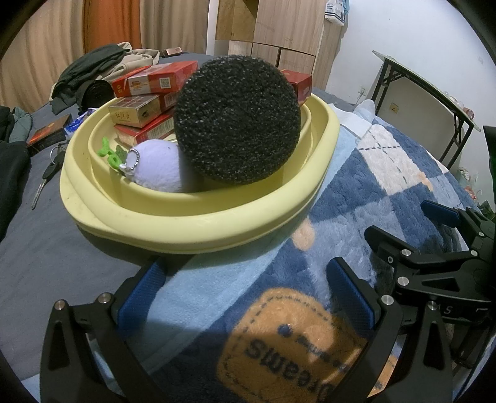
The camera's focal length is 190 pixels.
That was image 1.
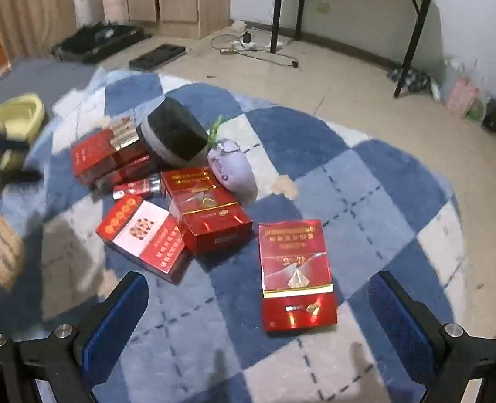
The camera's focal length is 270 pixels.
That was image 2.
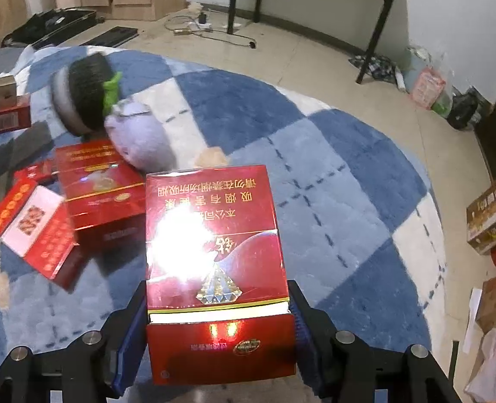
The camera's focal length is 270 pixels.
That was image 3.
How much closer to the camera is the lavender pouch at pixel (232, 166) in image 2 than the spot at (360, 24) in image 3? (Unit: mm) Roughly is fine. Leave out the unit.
1051
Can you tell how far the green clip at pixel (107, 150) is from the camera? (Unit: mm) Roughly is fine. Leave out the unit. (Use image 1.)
90
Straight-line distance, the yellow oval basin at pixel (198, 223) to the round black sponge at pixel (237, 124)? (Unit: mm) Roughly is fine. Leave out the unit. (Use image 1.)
47
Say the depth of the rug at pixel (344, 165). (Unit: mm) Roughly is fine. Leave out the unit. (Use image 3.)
219
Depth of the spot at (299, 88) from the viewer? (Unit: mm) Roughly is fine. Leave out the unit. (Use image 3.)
1099
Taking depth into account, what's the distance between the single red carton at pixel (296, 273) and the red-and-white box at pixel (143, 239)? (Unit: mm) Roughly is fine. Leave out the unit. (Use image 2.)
138
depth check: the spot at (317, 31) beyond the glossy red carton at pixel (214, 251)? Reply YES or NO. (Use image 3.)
YES
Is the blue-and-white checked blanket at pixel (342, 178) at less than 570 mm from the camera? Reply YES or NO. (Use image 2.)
YES
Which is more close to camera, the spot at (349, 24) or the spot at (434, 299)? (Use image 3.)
spot at (434, 299)
